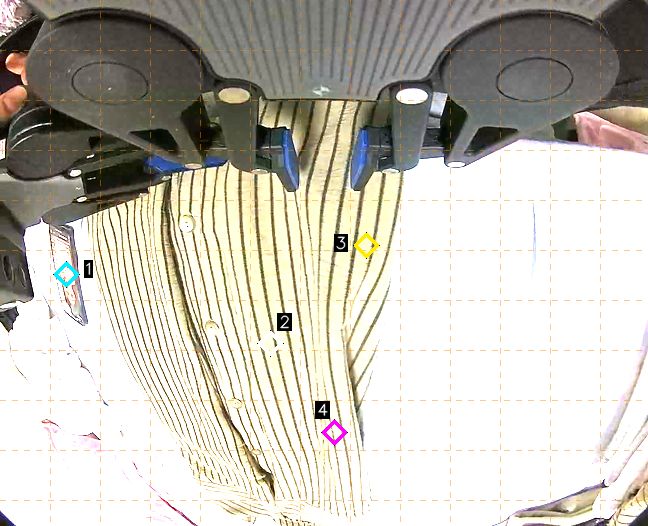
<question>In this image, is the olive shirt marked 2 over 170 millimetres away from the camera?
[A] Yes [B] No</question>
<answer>[A] Yes</answer>
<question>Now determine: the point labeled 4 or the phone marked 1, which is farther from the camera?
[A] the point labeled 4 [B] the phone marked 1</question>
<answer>[B] the phone marked 1</answer>
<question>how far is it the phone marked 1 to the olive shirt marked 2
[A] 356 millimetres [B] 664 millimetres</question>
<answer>[A] 356 millimetres</answer>
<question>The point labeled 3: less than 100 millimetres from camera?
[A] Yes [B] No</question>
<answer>[B] No</answer>
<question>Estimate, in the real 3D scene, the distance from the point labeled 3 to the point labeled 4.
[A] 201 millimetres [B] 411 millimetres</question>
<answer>[A] 201 millimetres</answer>
